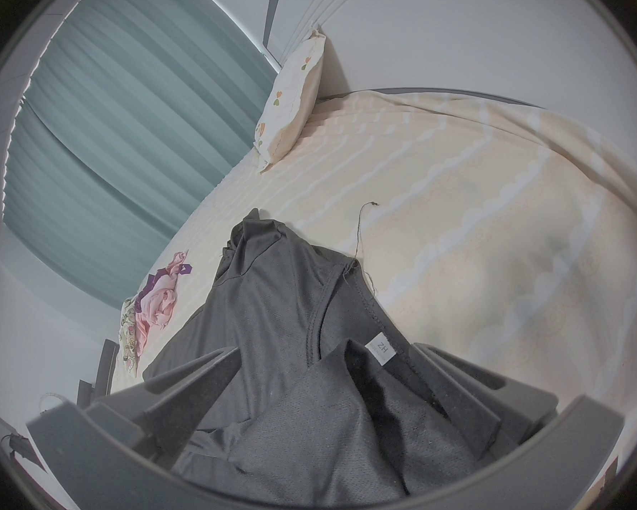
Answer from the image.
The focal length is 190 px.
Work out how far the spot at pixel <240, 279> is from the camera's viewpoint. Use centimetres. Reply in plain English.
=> The distance between the camera and the spot at pixel <240, 279> comes out to 26.1 cm.
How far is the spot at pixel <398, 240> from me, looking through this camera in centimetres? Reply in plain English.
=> The spot at pixel <398, 240> is at a depth of 16.2 cm.
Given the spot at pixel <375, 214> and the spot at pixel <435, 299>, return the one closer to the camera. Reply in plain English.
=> Looking at the spot at pixel <375, 214> and the spot at pixel <435, 299>, what sits nearer the lens is the spot at pixel <435, 299>.
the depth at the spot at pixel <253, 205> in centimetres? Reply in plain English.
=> The camera depth at the spot at pixel <253, 205> is 41.0 cm.
